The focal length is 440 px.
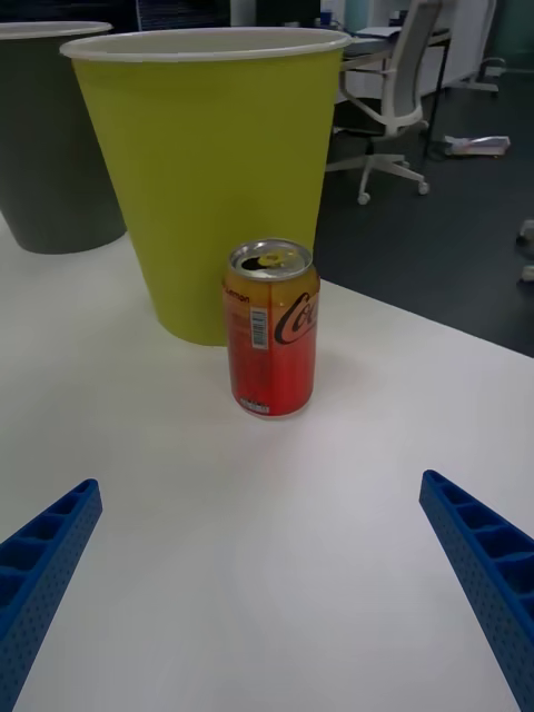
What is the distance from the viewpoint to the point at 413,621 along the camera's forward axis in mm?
231

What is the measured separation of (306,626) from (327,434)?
0.133m

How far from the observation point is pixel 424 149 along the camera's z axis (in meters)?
3.169

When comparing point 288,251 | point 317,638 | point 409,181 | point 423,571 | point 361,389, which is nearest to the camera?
point 317,638

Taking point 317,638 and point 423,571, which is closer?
point 317,638

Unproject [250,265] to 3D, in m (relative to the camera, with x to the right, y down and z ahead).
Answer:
(-0.007, -0.060, 0.278)

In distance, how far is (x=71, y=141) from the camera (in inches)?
19.20

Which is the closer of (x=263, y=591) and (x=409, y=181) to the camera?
(x=263, y=591)

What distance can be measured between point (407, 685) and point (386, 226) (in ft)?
7.336

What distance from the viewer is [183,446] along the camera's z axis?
327 millimetres

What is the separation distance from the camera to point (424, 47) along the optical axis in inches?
86.99

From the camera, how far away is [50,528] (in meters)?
0.118

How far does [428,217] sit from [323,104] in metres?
2.211

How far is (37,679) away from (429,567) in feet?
0.706

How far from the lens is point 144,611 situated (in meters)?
0.239

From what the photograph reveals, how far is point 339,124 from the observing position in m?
2.281

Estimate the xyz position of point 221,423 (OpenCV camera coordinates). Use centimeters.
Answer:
(-3.2, 5.0, 34.3)

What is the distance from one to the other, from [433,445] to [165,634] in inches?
8.40

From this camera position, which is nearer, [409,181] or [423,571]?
[423,571]

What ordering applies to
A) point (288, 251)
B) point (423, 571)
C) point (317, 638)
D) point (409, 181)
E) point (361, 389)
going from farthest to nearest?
point (409, 181) → point (361, 389) → point (288, 251) → point (423, 571) → point (317, 638)

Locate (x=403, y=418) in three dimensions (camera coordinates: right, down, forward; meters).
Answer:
(0.109, 0.046, 0.338)

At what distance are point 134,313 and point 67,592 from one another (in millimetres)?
284

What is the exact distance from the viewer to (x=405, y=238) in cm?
210.2
